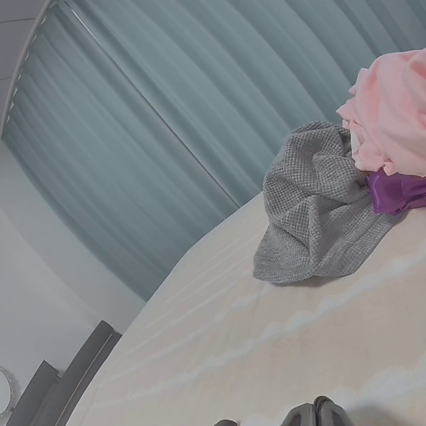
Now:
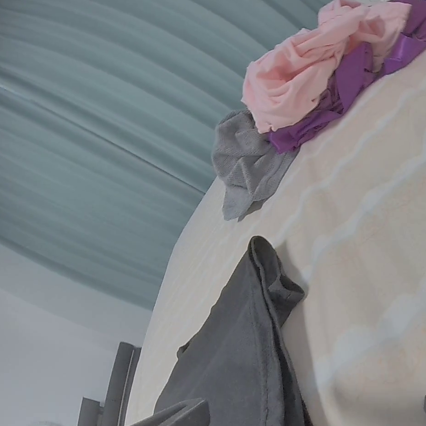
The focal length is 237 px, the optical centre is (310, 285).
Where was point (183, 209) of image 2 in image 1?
[212, 217]
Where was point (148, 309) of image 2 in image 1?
[140, 302]
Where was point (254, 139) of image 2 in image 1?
[344, 174]
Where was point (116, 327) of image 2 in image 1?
[104, 305]
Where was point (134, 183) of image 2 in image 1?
[173, 173]
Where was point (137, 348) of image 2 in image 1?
[116, 334]
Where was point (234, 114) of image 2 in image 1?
[320, 126]
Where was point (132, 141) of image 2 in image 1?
[186, 131]
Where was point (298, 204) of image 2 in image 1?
[423, 349]
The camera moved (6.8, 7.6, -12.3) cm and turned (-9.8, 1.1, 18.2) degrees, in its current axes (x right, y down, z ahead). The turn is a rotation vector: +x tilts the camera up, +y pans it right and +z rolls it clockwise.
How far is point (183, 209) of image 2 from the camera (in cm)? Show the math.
Match in image 1: (212, 217)
Lens distortion: too large to triangulate
Depth ~ 161.6 cm
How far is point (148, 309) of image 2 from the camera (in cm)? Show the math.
Match in image 1: (140, 302)
Lens distortion: too large to triangulate
Depth ~ 237.2 cm
